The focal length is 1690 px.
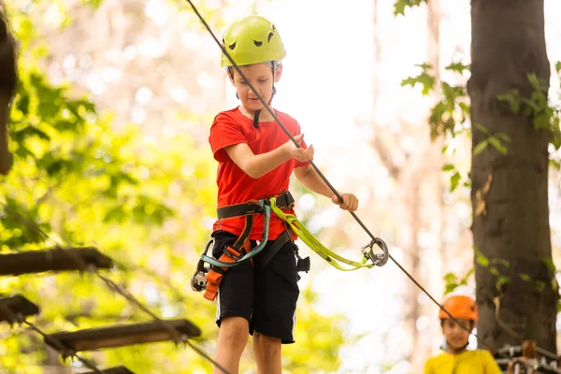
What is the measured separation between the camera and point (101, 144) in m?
19.5

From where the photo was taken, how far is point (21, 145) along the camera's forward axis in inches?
595

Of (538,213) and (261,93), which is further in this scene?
(538,213)

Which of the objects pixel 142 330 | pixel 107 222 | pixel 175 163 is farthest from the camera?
pixel 175 163

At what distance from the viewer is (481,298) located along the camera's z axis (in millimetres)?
11016

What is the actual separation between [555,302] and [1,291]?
9.66m

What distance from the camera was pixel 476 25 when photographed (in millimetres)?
11492

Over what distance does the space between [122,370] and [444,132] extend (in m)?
5.11

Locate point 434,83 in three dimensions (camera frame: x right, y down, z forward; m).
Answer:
(1.09, -0.73, 11.94)

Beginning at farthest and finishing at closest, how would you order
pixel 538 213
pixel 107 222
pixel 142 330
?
pixel 107 222
pixel 538 213
pixel 142 330

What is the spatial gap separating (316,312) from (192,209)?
10.1ft

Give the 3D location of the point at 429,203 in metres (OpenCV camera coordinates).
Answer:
(3.09, 0.34, 35.00)

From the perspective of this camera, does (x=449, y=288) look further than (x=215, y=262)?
Yes

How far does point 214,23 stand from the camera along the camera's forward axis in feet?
82.5

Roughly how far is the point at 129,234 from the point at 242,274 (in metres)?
19.2

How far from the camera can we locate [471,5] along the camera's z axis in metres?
11.6

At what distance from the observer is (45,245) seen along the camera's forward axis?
16562mm

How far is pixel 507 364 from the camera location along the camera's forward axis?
10.3m

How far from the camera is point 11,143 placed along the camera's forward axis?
1516cm

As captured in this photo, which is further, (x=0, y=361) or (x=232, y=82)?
(x=0, y=361)

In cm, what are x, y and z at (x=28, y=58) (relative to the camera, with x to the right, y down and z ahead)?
(-293, -149, 1964)

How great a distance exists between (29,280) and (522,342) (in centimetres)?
1229

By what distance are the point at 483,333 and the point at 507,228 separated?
2.26ft
